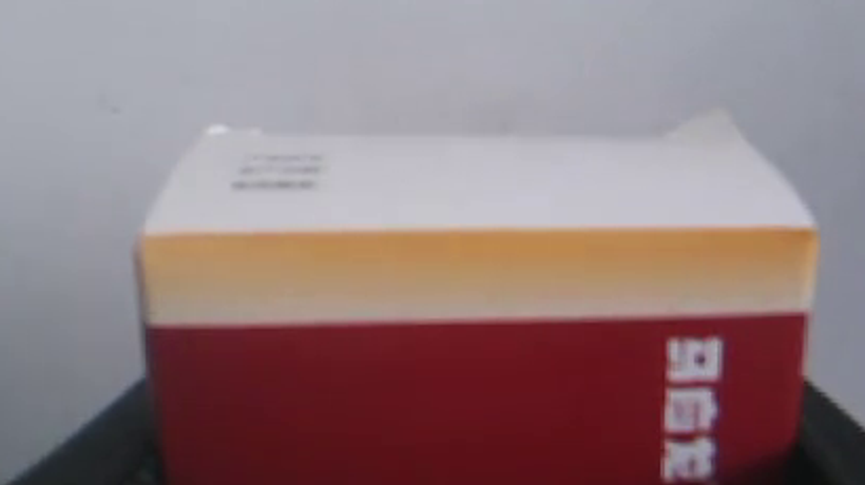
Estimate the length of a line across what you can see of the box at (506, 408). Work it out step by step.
Actual size ≈ 5.7 cm
Opposite edges: (157, 408), (798, 408)
Apparent size = 798 − 157 = 641 px
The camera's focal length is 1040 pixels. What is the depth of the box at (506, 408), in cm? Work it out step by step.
Depth = focal length × actual size ÷ apparent size = 1040 × 5.7 ÷ 641 = 9.2 cm
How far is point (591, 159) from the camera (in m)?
0.110
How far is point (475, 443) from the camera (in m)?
0.091
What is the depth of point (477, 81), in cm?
18.0
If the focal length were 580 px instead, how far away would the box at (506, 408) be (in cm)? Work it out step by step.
Depth = focal length × actual size ÷ apparent size = 580 × 5.7 ÷ 641 = 5.2 cm
